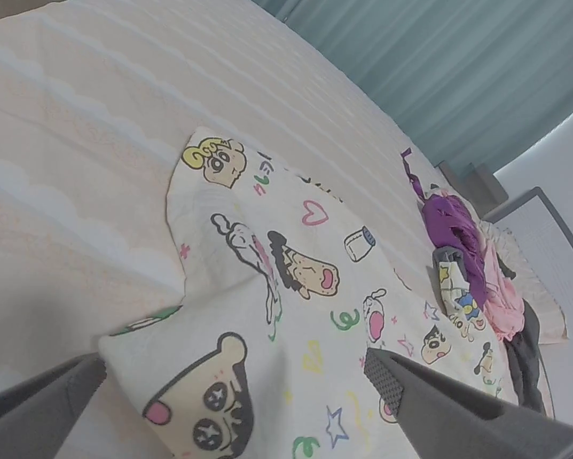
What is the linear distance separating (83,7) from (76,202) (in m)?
0.261

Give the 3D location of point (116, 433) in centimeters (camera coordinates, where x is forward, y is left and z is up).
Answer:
(7.4, 5.7, -7.5)

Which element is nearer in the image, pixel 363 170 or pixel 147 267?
pixel 147 267

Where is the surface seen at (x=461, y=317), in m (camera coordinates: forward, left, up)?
(0.318, -0.222, -0.108)

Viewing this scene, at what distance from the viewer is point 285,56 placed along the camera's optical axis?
0.539 meters

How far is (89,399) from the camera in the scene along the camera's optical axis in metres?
0.070

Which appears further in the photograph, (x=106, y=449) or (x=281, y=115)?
(x=281, y=115)

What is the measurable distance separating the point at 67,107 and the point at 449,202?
630 millimetres

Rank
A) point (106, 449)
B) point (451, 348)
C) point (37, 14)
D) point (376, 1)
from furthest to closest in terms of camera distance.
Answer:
point (376, 1) → point (451, 348) → point (37, 14) → point (106, 449)

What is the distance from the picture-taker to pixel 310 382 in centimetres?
14.3

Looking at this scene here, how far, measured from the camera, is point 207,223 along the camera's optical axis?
137 millimetres

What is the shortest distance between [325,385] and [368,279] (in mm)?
103

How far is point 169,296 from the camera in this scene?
117mm

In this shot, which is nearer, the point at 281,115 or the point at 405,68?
the point at 281,115

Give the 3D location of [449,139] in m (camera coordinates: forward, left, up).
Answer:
(1.592, -1.031, 0.540)

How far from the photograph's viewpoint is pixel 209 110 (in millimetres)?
222

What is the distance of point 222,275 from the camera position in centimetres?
12.0

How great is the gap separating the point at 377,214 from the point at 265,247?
0.221 meters

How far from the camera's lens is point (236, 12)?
54.4 cm

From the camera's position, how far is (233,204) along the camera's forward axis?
16.6 centimetres

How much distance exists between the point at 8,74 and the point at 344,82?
918 mm

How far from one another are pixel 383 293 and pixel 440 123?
1.658m

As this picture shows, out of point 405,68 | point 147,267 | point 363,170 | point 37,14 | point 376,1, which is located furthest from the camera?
point 405,68
